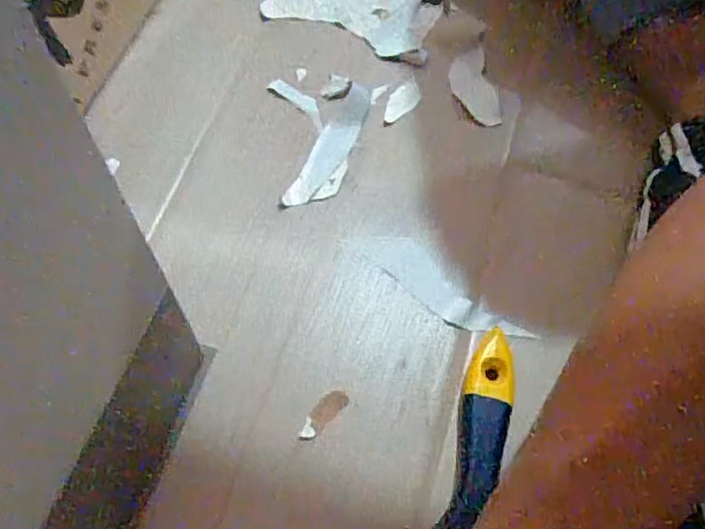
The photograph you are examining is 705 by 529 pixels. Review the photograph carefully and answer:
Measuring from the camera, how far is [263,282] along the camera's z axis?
0.389m

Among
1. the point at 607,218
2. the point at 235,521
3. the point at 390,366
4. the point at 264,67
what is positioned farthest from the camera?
the point at 264,67

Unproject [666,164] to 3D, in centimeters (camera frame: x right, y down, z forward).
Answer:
(19.8, -6.3, 39.5)

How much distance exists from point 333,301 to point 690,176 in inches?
8.94

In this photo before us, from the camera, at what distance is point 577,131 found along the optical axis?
0.433 metres

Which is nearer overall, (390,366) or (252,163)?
(390,366)

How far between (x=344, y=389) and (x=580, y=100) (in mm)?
256

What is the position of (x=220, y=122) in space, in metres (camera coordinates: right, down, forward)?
(-0.090, -0.098, 0.437)

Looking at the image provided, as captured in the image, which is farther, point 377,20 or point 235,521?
point 377,20

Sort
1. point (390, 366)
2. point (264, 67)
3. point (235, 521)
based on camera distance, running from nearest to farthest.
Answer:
point (235, 521)
point (390, 366)
point (264, 67)

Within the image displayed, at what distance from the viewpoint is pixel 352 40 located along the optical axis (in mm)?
468

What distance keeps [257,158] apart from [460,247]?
5.91 inches

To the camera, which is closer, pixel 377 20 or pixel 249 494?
pixel 249 494

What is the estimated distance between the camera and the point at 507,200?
0.423m

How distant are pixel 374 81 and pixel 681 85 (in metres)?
0.201

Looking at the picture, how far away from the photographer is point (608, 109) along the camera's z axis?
42.7 centimetres

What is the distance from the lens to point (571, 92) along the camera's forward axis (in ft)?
1.433

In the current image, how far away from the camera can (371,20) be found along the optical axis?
0.478 meters

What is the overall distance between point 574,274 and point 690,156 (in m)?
0.099

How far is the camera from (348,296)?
15.27 inches

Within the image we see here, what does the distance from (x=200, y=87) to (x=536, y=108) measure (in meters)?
0.235

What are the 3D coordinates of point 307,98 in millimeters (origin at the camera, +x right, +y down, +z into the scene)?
(-32, -117, 446)

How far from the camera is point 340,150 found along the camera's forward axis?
0.430 m
